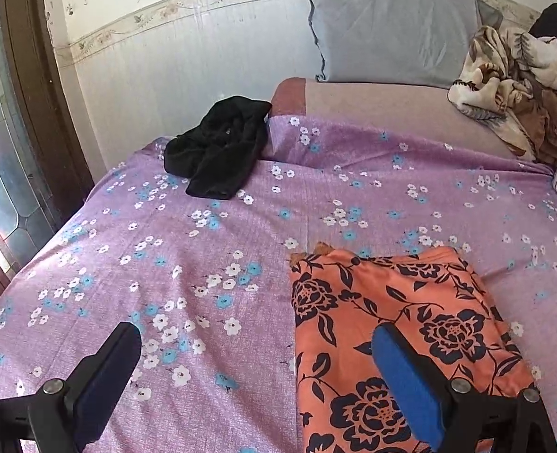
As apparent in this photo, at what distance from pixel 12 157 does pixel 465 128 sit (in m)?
1.375

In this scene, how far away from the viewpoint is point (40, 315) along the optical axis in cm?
34.5

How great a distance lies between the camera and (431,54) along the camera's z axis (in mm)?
643

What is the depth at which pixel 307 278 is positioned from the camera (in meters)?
0.324

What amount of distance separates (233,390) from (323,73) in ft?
2.616

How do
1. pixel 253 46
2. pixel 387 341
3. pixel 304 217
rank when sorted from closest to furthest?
pixel 387 341, pixel 304 217, pixel 253 46

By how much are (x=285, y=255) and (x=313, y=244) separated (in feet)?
0.164

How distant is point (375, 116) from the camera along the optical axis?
64.6 cm

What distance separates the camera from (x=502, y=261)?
0.373 m

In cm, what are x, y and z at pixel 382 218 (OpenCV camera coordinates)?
(18.9, -1.6, 50.3)

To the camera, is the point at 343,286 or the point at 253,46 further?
the point at 253,46

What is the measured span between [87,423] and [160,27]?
1117mm

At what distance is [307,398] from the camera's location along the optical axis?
20.4 cm

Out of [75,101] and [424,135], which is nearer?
[424,135]

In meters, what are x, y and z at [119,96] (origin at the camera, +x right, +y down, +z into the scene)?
(-0.614, -0.529, 0.945)

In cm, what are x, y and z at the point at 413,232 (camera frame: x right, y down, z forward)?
(23.2, 0.8, 46.2)

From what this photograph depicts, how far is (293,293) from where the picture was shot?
327 mm

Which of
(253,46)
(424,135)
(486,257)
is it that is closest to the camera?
(486,257)

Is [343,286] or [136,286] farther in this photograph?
[136,286]

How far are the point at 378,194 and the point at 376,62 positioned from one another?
0.414 metres

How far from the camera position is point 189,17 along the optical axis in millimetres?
765

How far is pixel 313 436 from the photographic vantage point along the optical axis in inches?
6.85

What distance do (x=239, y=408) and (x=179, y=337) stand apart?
12.4cm
